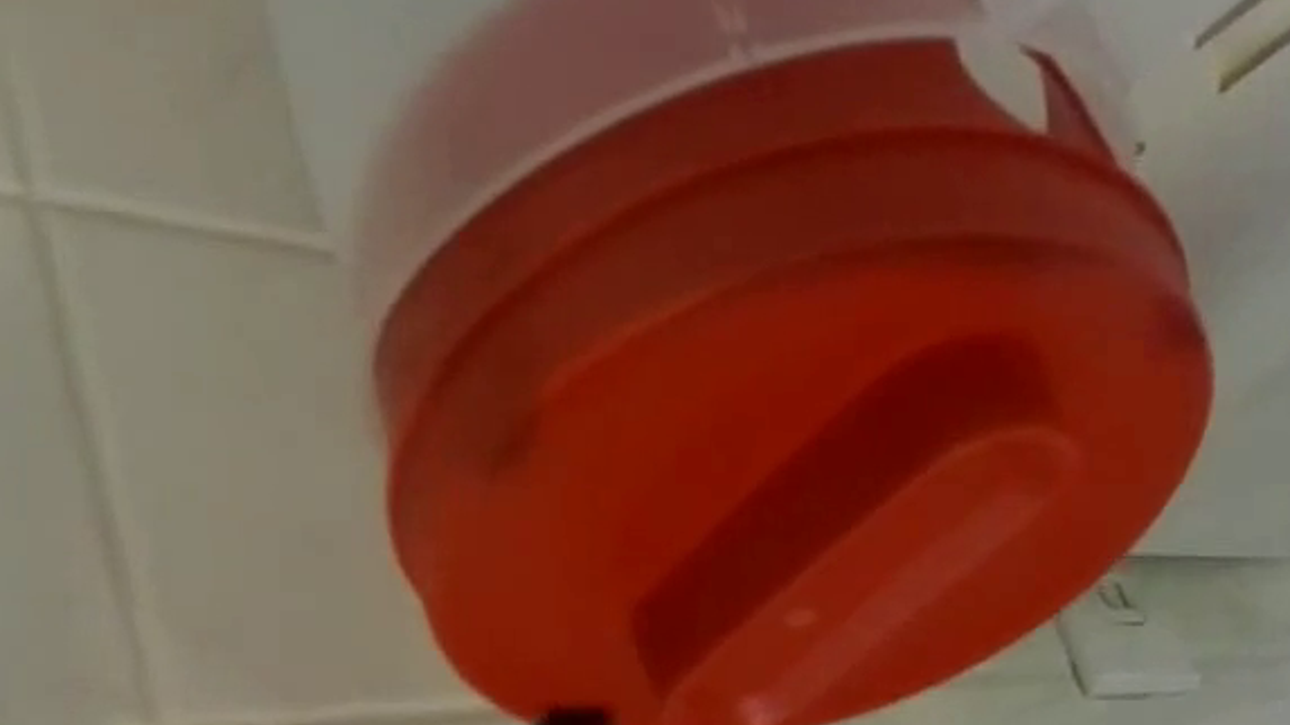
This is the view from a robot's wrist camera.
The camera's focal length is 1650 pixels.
<question>What width must the gripper clear to close on the red lid, in millimetres?</question>
<answer>106mm</answer>
<question>Range to the red lid, in millimetres?</question>
<answer>194mm</answer>
